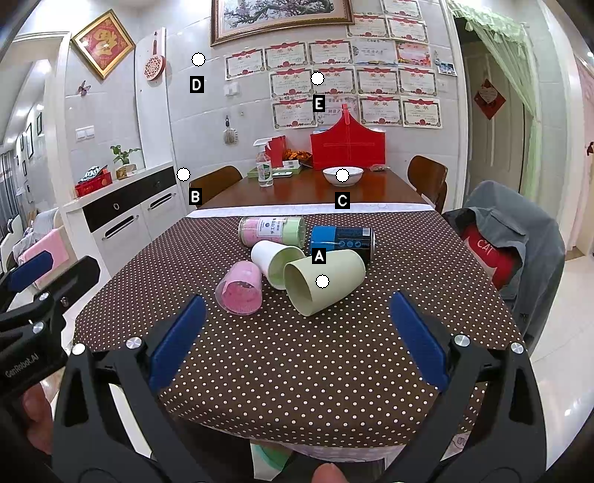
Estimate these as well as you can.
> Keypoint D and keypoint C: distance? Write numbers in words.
One thousand three hundred eighty-five millimetres.
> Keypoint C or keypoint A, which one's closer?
Keypoint A.
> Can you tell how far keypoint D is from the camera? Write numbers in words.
One thousand one hundred ninety millimetres.
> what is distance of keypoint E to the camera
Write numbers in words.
One thousand one hundred eighty-nine millimetres.
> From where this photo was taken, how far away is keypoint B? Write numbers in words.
One thousand six hundred millimetres.
